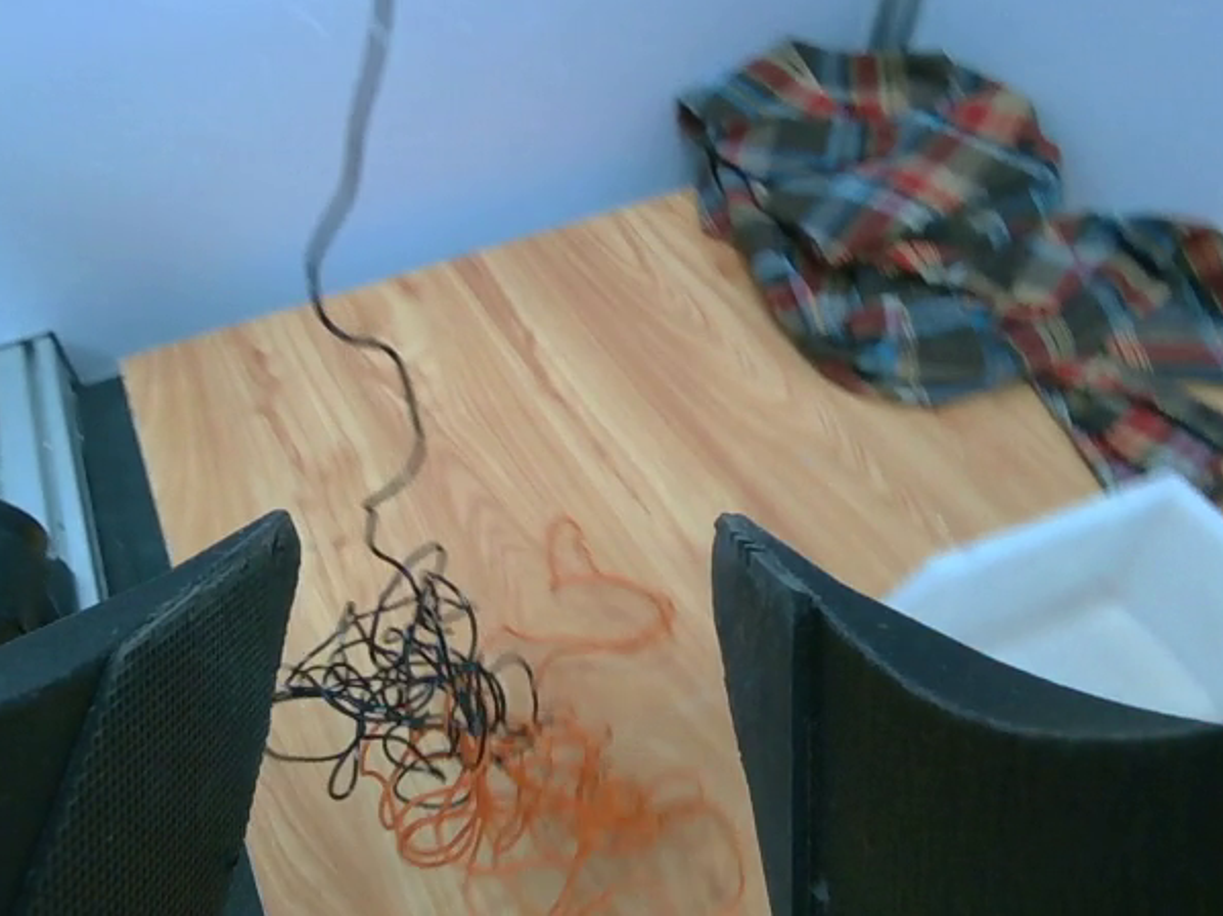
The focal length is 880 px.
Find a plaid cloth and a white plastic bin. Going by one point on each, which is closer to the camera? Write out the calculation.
Plaid cloth: at (878, 178), depth: about 63.8 cm
White plastic bin: at (1125, 598), depth: about 44.8 cm
Depths: 44.8 < 63.8
Closer to the camera: white plastic bin
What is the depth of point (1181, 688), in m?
0.42
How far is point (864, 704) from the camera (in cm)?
8.2
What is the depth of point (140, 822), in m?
0.09
